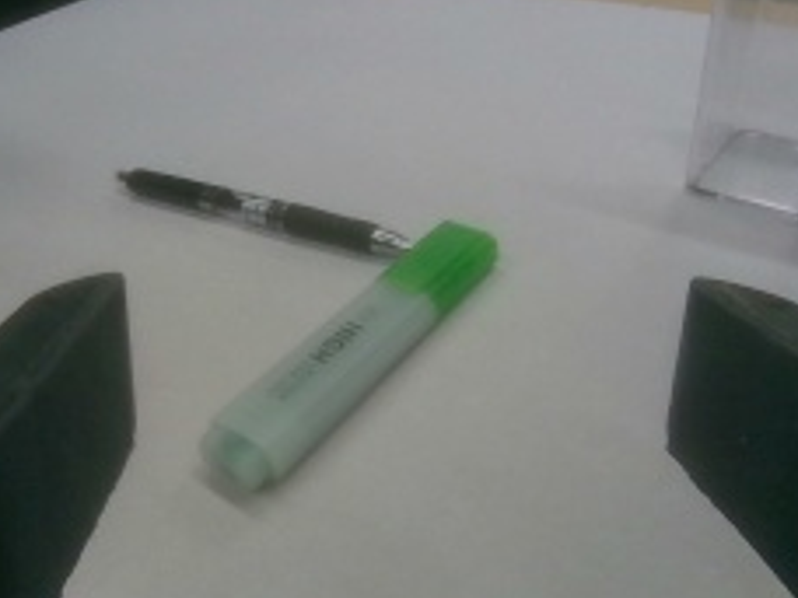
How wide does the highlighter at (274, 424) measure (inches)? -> It measures about 0.9 inches.
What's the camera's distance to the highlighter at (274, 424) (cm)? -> Roughly 20.0 centimeters from the viewpoint.
